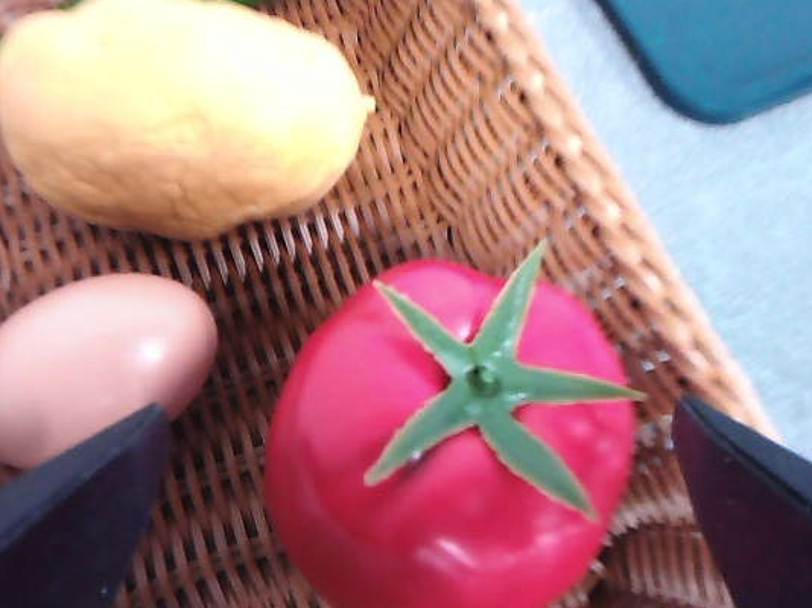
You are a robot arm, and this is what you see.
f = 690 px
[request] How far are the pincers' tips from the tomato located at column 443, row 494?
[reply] 1.5cm
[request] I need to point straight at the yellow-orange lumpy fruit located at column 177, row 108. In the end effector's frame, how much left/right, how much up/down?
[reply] left: 6.1cm; up: 4.5cm
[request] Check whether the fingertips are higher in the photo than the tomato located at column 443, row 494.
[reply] yes
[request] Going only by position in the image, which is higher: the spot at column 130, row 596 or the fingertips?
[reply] the fingertips
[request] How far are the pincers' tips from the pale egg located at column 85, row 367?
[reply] 8.9cm
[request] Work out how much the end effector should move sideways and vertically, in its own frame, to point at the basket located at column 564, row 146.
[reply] right: 3.5cm; up: 3.5cm
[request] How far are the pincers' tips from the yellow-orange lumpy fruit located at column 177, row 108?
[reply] 9.9cm
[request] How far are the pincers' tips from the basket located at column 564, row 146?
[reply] 8.6cm
